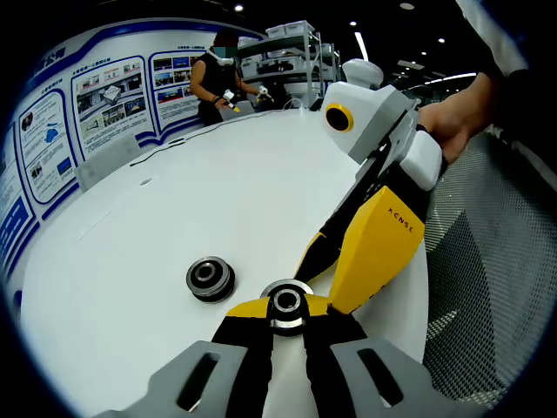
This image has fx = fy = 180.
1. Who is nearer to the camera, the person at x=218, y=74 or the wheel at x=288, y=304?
the wheel
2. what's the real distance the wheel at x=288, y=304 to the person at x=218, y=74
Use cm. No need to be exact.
approx. 162 cm
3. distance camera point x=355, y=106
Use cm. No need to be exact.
approx. 12 cm
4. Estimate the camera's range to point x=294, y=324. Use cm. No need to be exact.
approx. 11 cm
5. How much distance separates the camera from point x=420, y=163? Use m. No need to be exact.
approx. 0.06 m
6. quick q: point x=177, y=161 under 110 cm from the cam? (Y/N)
Y
